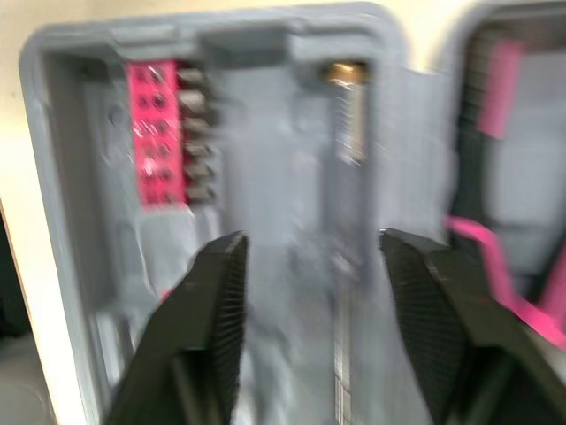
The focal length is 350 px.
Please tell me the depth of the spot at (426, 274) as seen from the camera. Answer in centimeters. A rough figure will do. about 7 centimeters
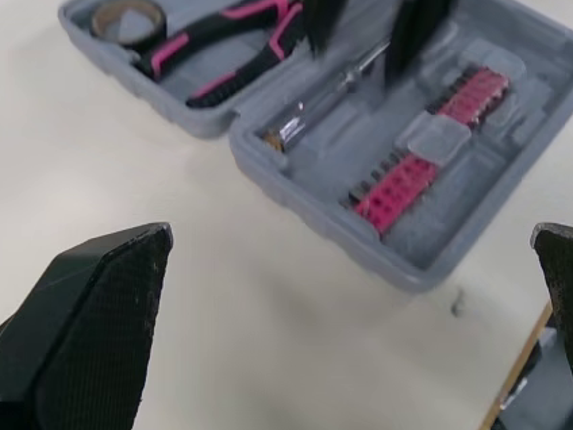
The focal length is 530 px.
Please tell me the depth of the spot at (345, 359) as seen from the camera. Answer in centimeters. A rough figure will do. about 21 centimeters
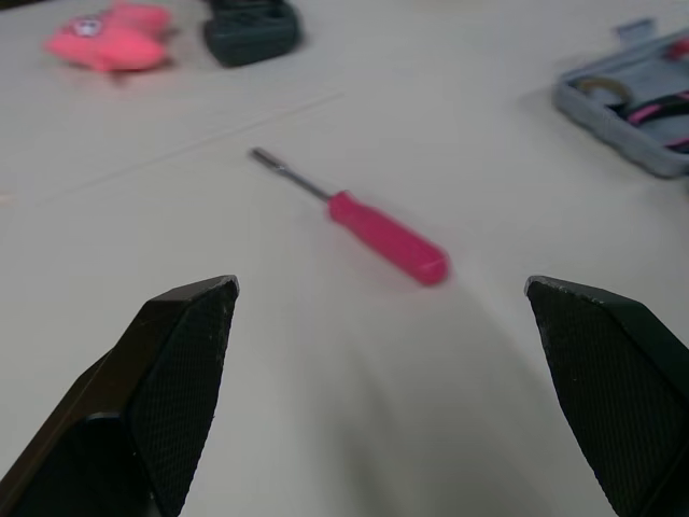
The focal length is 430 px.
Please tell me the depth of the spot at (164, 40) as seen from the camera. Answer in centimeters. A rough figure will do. about 45 centimeters
